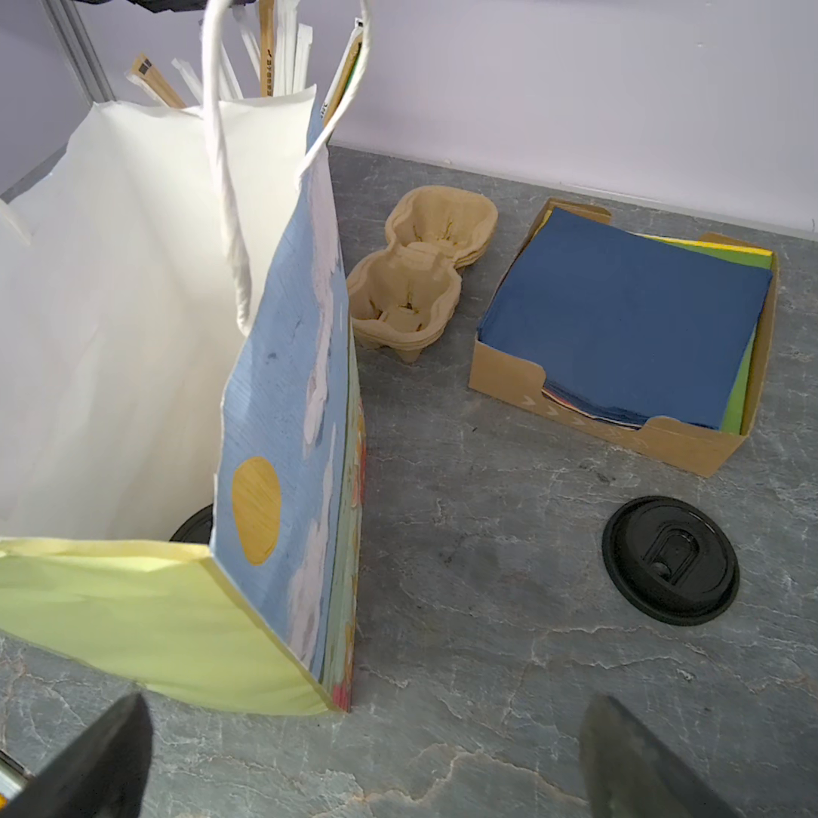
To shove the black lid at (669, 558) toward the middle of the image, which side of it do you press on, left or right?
Right.
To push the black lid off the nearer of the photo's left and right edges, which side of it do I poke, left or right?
Left.
